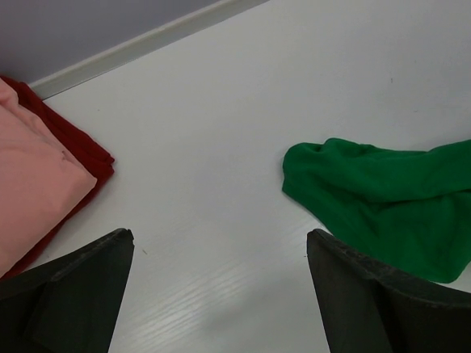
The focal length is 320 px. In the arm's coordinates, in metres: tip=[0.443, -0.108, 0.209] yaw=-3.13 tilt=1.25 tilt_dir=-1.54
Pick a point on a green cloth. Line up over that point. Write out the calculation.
Green cloth: pixel (410, 209)
Spot straight below the gripper: (235, 278)
Error right in the picture ≈ 0.174 m
Error up in the picture ≈ 0.059 m
Picture right, in the arm's axes = (cos(yaw), sin(yaw)) = (cos(-3.13), sin(-3.13)) = (-1.000, -0.012)
Picture up, in the arm's axes = (-sin(yaw), cos(yaw)) = (0.012, -1.000)
Move = error right × picture right + error up × picture up = 0.174 × (-1.000, -0.012) + 0.059 × (0.012, -1.000) = (-0.173, -0.061) m
Target = tip + move = (0.443, -0.108) + (-0.173, -0.061) = (0.270, -0.169) m
Distance to move = √((-0.173)² + (-0.061)²) = 0.183 m
Already lined up (within 0.02 m)? 0.183 ≥ 0.02, so no
